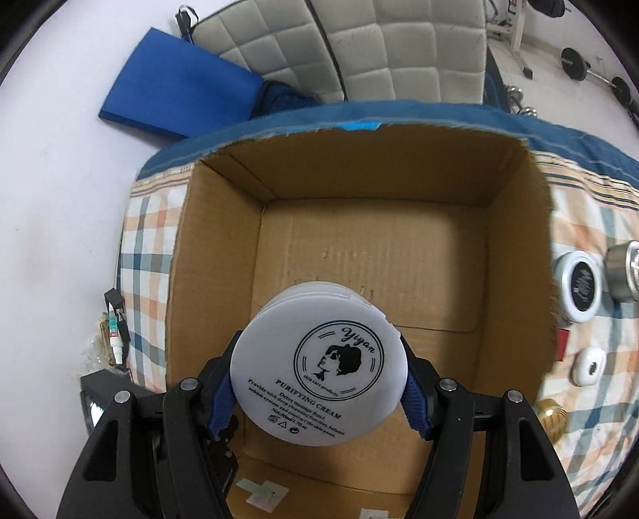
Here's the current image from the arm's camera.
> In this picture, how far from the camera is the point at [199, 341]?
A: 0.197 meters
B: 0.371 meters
A
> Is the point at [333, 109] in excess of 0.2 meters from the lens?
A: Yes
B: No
A
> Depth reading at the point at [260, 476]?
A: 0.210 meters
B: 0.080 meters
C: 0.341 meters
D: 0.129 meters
A
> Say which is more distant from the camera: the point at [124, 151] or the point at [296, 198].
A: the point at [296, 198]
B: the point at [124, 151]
B
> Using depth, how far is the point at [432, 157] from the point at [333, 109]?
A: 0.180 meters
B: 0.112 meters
A
